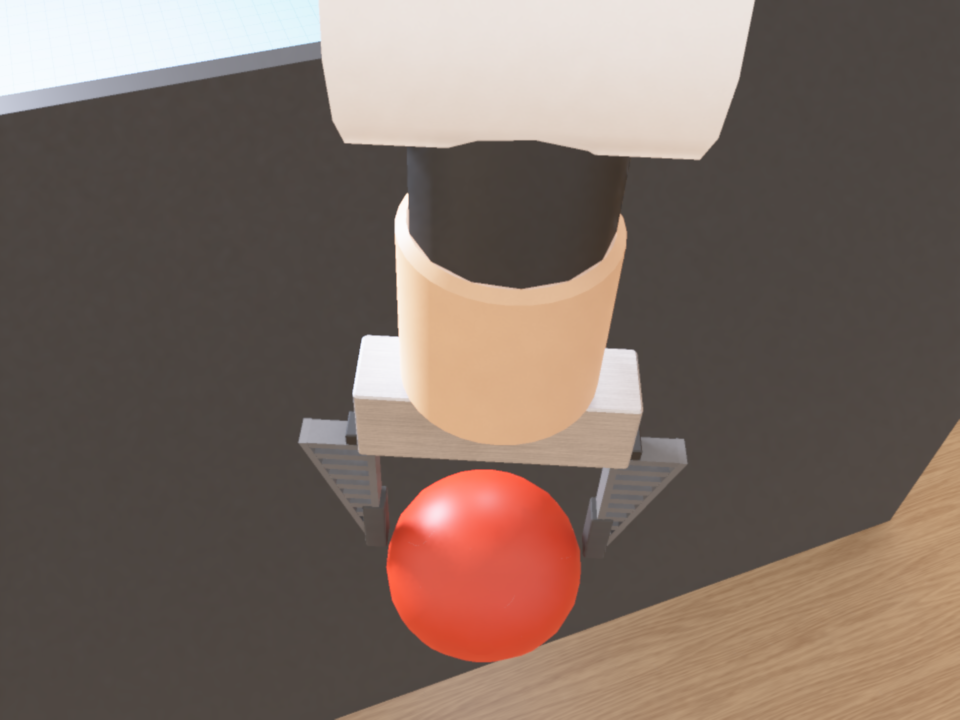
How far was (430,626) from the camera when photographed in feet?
1.214

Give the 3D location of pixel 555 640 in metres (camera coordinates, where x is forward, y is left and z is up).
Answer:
(1.455, -0.118, -0.439)

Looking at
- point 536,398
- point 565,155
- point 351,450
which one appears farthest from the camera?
point 351,450

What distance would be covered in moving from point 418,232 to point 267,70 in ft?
1.232

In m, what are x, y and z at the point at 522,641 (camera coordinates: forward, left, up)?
(0.371, -0.017, -0.112)

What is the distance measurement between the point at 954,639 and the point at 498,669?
72.5 centimetres

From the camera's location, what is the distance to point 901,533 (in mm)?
1597

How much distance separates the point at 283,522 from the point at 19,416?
30.5 centimetres

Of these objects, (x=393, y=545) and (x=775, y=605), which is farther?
(x=775, y=605)

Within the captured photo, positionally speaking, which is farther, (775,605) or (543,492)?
(775,605)

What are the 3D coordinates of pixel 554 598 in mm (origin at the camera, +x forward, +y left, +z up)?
(369, -30, -95)

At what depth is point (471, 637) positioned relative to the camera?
367 mm

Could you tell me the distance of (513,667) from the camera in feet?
4.675

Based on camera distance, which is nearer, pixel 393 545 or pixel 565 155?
pixel 565 155

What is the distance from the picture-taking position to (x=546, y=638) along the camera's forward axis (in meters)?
0.382

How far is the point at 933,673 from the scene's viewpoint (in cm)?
143.5

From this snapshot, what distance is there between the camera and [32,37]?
0.895 metres

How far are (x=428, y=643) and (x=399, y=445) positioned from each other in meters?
0.106

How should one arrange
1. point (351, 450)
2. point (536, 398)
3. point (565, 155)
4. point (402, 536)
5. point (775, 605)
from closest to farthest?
point (565, 155) → point (536, 398) → point (351, 450) → point (402, 536) → point (775, 605)

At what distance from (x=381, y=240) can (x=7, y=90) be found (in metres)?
0.399

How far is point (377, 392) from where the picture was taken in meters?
0.306

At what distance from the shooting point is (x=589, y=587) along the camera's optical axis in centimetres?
135.1

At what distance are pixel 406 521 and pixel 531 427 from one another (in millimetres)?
117
